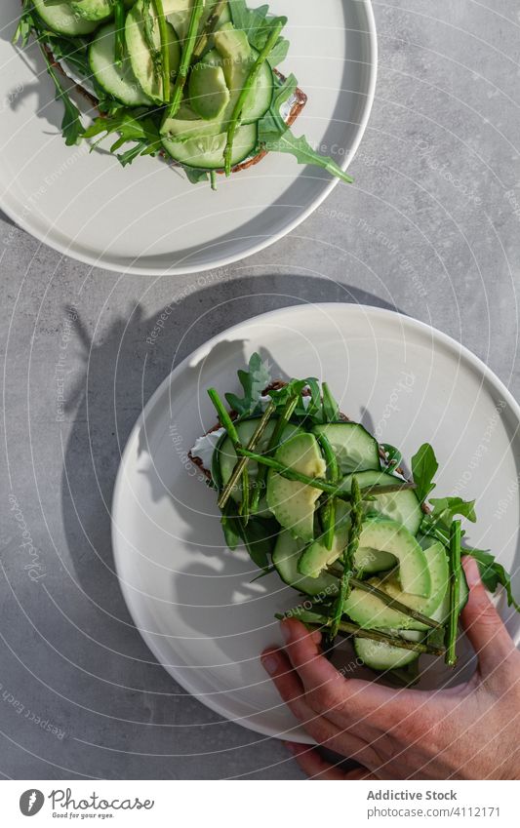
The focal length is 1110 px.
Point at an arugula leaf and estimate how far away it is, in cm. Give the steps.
Position in the image: (286, 138)
Edge pixels: (269, 108), (348, 183)
Size in pixels = sqrt((348 - 269)^2 + (183 - 108)^2) = 109 px
Physical size: about 5.4 cm
Depth = focal length * physical size / size in pixels = 1110 * 5.4 / 109 = 55.0 cm
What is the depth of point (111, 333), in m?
0.61
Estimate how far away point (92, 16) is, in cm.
51.4
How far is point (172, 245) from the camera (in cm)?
59.2
